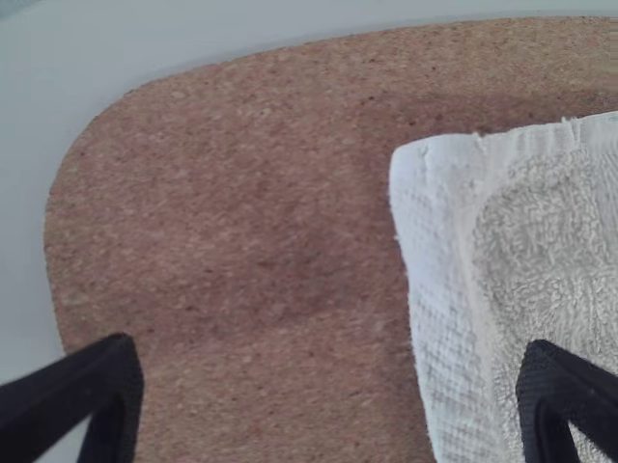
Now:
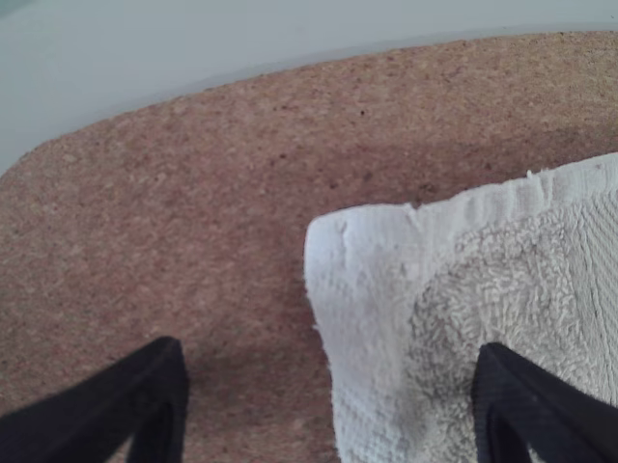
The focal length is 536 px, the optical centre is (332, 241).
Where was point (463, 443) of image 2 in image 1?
[516, 342]
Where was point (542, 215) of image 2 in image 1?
[573, 153]
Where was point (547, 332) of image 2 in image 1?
[581, 249]
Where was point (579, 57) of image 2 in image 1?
[597, 36]
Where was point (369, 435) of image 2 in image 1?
[442, 330]
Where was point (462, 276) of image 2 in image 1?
[512, 199]
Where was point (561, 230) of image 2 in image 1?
[587, 167]
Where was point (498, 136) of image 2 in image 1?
[537, 92]
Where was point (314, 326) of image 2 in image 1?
[395, 237]
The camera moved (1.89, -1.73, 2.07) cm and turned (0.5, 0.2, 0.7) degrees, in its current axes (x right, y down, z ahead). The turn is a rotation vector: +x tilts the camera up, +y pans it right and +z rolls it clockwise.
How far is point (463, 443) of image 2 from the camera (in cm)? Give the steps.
In image 1: (516, 342)
Lens distortion: too large to triangulate
Estimated depth ≈ 10.7 cm
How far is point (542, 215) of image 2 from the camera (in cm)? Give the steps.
In image 1: (573, 153)
Lens distortion: too large to triangulate
Estimated depth ≈ 11.1 cm
